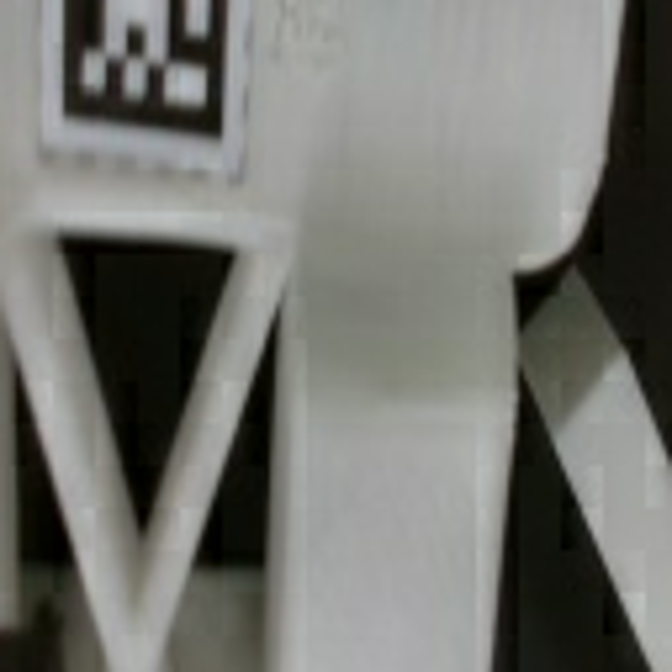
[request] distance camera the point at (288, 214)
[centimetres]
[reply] 11.9 centimetres.
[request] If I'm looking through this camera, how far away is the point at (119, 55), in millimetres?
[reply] 109 millimetres.
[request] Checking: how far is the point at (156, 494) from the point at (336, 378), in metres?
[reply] 0.104 metres.
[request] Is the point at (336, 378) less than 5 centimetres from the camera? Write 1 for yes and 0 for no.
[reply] 0
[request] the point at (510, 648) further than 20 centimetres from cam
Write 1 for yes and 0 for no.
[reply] 1
